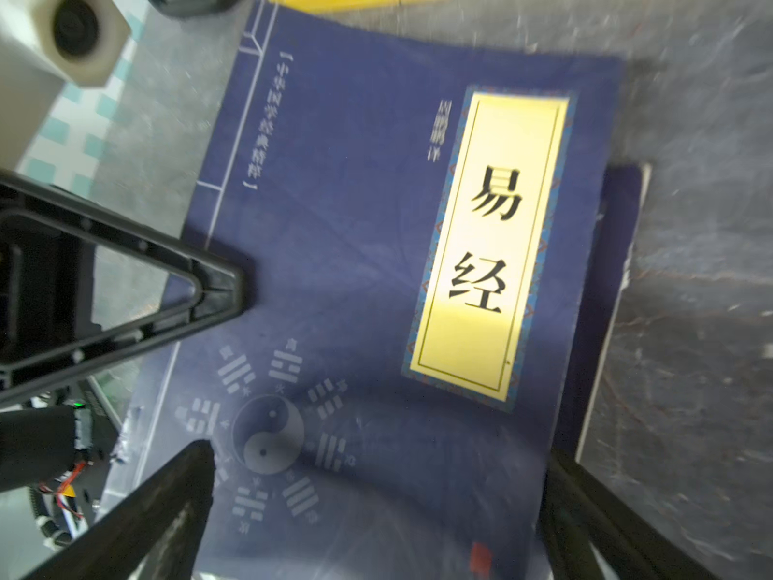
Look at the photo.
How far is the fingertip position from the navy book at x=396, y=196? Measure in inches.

3.1in

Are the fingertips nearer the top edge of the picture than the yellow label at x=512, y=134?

No

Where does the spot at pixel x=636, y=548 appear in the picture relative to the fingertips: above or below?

Below

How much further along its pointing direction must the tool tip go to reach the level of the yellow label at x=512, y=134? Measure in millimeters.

53mm

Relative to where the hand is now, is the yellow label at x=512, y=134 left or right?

Right

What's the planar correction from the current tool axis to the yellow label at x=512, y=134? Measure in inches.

Right 1.8in, then up 3.2in

